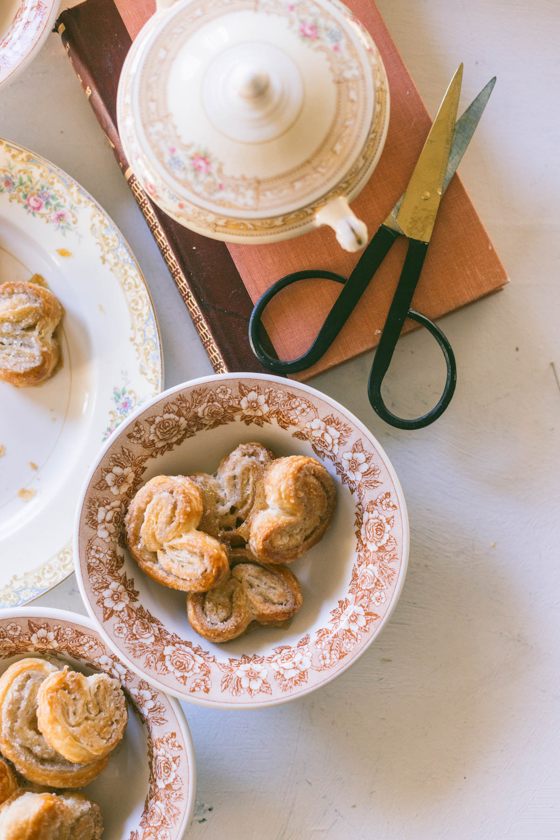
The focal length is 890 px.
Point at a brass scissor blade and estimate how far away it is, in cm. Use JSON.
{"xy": [430, 170], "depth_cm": 43.3}
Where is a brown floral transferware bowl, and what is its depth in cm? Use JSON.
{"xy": [323, 573], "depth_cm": 44.0}
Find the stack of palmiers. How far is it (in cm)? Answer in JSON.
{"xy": [233, 536], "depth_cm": 43.3}
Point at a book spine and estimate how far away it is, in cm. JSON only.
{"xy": [143, 201], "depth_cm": 46.7}
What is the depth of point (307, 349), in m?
0.458
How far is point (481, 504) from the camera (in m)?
0.487
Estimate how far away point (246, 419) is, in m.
0.435
